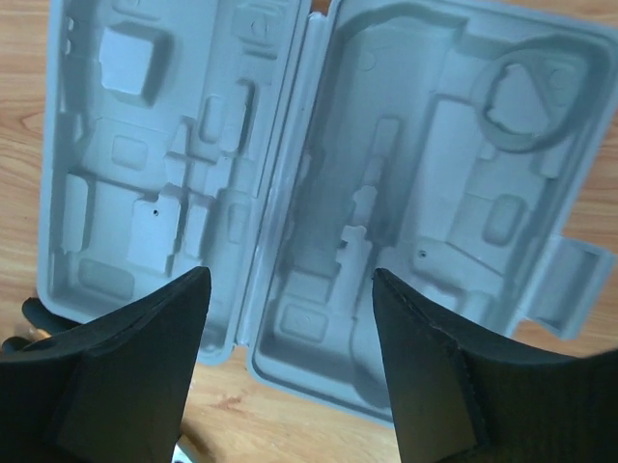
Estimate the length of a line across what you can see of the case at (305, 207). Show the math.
Actual size ≈ 25.6 cm
Edges: (41, 200), (568, 215)
Size in pixels = √((568 - 41)² + (215 - 200)²) = 527 px
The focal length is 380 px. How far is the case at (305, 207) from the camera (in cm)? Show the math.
Depth = focal length × actual size / size in pixels = 380 × 25.6 / 527 = 18.5 cm
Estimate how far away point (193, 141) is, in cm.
19.0
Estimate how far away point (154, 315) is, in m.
0.096
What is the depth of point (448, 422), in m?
0.073
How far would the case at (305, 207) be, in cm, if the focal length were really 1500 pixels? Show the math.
Depth = focal length × actual size / size in pixels = 1500 × 25.6 / 527 = 72.9 cm
